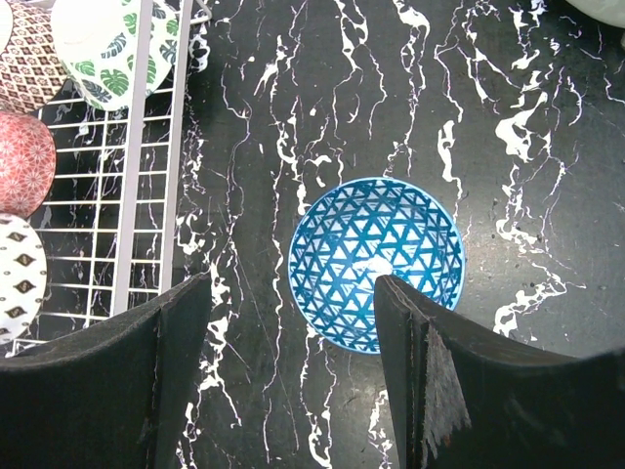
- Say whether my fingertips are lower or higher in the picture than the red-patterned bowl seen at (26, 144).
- The fingertips are lower in the picture.
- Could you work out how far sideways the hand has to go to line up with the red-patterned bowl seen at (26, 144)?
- Estimate: 254 millimeters to the left.
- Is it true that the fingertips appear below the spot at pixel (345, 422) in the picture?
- No.
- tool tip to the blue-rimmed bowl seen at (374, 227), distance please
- Approximately 160 millimeters.
